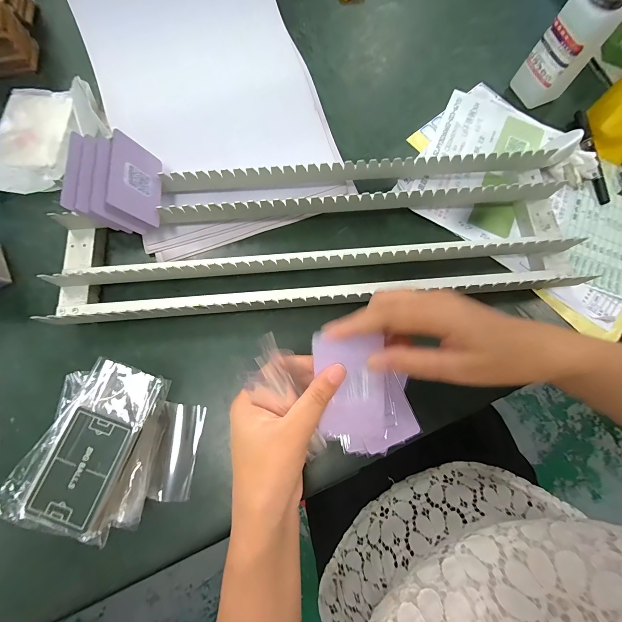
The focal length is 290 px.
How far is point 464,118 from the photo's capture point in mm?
391

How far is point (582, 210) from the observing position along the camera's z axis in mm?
361

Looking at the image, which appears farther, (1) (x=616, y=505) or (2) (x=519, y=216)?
(1) (x=616, y=505)

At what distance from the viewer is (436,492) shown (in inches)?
13.87

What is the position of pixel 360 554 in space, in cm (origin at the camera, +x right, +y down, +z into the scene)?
(5.9, 29.0, 34.7)

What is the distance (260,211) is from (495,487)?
42.7 cm

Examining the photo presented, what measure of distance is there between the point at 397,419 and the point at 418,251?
0.559 feet

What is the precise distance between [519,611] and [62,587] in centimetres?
37.3

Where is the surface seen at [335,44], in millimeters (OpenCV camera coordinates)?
(36, -396, 432)

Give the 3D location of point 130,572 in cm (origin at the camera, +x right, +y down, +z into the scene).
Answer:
(-16.6, 23.9, 26.6)

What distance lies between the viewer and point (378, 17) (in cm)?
44.5

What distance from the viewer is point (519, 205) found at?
1.155 feet

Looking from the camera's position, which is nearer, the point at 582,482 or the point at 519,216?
the point at 519,216

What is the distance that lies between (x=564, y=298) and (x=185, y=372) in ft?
1.419

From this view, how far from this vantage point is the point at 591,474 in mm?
945

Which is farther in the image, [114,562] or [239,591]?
[114,562]

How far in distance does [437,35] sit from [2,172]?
605 mm

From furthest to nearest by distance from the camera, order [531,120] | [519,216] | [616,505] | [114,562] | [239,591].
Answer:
[616,505]
[531,120]
[519,216]
[114,562]
[239,591]

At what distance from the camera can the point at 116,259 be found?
338 millimetres

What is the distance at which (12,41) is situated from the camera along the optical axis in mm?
377

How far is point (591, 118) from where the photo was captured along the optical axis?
0.387 metres

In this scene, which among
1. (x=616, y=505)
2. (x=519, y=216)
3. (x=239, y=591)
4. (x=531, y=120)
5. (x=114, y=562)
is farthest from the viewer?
(x=616, y=505)

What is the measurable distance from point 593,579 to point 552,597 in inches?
1.12
